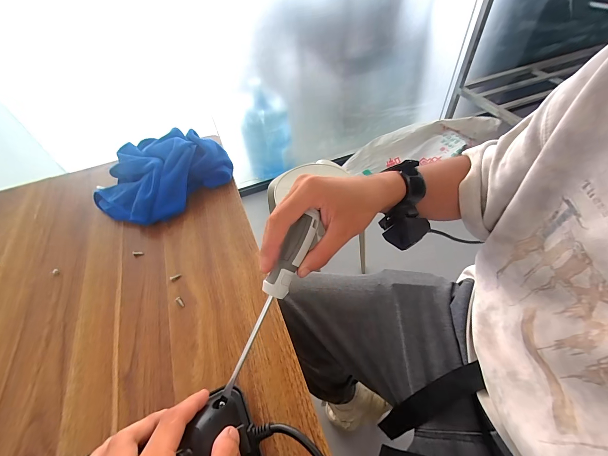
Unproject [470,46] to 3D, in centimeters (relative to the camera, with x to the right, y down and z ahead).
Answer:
(80.5, -87.8, 135.2)

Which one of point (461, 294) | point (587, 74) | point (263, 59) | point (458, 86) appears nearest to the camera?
point (587, 74)

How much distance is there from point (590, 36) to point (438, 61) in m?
1.126

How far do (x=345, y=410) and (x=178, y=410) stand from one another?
2.137ft

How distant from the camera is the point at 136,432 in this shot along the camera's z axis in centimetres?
20.1

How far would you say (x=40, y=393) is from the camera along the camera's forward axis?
279 mm

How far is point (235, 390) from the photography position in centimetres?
25.7

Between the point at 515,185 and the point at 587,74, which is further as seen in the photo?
the point at 515,185

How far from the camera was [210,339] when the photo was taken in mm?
299

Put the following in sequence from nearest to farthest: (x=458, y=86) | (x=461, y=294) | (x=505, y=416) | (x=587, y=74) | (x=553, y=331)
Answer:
1. (x=587, y=74)
2. (x=553, y=331)
3. (x=505, y=416)
4. (x=461, y=294)
5. (x=458, y=86)

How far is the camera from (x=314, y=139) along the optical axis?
4.869 feet

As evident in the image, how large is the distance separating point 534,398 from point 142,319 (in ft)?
1.388

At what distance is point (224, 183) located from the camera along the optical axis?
458mm

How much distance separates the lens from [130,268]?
37.1cm

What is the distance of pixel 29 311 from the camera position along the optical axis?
0.345 metres

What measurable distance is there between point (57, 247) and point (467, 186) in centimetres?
57.3

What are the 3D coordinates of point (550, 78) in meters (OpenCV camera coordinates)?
(1.341, -0.813, 1.517)

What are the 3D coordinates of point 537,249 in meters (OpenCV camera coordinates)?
(0.238, 0.022, 0.285)

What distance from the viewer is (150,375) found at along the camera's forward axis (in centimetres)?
28.2

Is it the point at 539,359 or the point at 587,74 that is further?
the point at 539,359

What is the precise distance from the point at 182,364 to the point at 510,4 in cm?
190.1

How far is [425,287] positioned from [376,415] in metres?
0.427

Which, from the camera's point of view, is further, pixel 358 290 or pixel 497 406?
pixel 358 290
